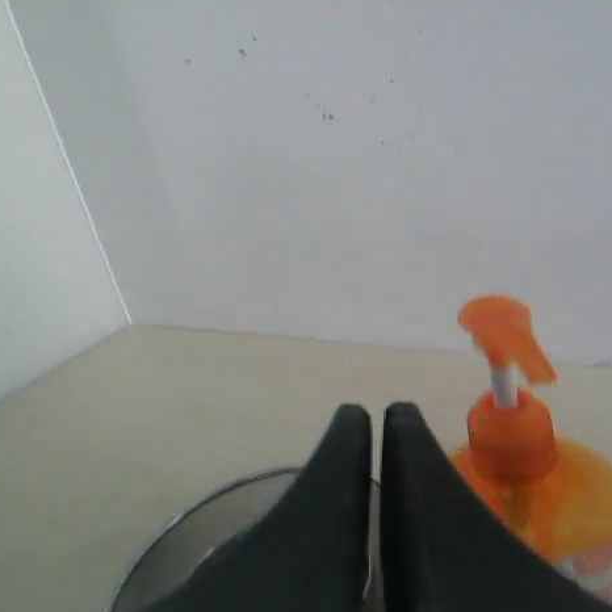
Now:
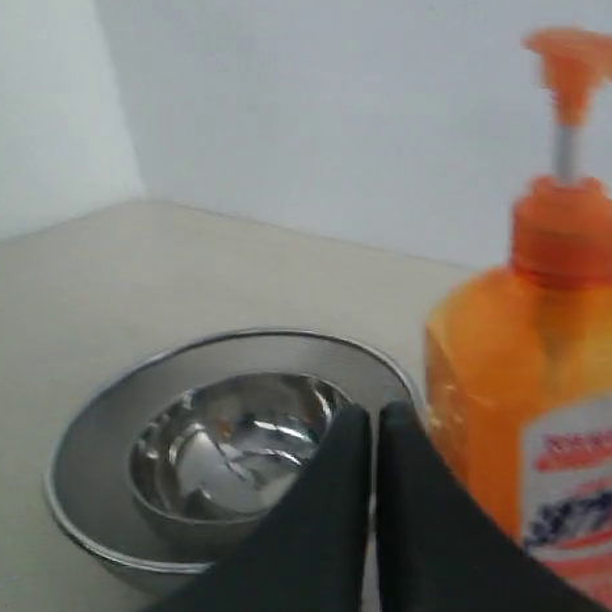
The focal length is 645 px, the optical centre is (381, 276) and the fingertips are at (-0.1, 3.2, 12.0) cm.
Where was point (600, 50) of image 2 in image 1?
[510, 341]
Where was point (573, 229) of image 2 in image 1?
[517, 441]
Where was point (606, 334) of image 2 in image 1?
[553, 513]
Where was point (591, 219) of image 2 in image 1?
[529, 431]
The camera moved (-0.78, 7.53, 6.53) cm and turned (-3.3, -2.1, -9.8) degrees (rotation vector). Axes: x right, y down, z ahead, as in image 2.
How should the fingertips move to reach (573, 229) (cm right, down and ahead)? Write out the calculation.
In image 1: (517, 441)
Lens distortion: small
Corrected for the turn = (517, 441) rotated by (3.3, 2.1, 9.8) degrees = (513, 426)
Parallax in y = 426 − 229 = 197 px
Pixels from centre = 426 − 276 = 150 px
Depth = (focal length × move down − pixels from centre × move ahead) / parallax = (645 × 7.53 − 150 × 6.53) / 197 = (4856.85 − 979.5) / 197 = 3877.35 / 197 = 19.7 cm
Right of the camera = (x − centre x) × depth / focal length = (573 − 381) × 19.7 / 645 = 5.9 cm
Down from the camera = (y − centre y) × depth / focal length = (229 − 276) × 19.7 / 645 = -1.4 cm
Offset = (right, down, depth) − fingertips = (5.9, -1.4, 19.7) − (-0.1, 3.2, 12.0) = (6.0, -4.6, 7.7) cm
Is that point where the fingertips would close? no
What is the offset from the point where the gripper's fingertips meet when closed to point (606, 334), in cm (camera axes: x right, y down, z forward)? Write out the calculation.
In image 1: (553, 513)
Lens distortion: small
Corrected for the turn = (553, 513) rotated by (3.3, 2.1, 9.8) degrees = (535, 501)
Parallax in y = 501 − 334 = 167 px
Pixels from centre = 501 − 276 = 225 px
Depth = (focal length × move down − pixels from centre × move ahead) / parallax = (645 × 7.53 − 225 × 6.53) / 167 = (4856.85 − 1469.25) / 167 = 3387.6 / 167 = 20.3 cm
Right of the camera = (x − centre x) × depth / focal length = (606 − 381) × 20.3 / 645 = 7.1 cm
Down from the camera = (y − centre y) × depth / focal length = (334 − 276) × 20.3 / 645 = 1.8 cm
Offset = (right, down, depth) − fingertips = (7.1, 1.8, 20.3) − (-0.1, 3.2, 12.0) = (7.2, -1.4, 8.3) cm
Is that point where the fingertips would close? no
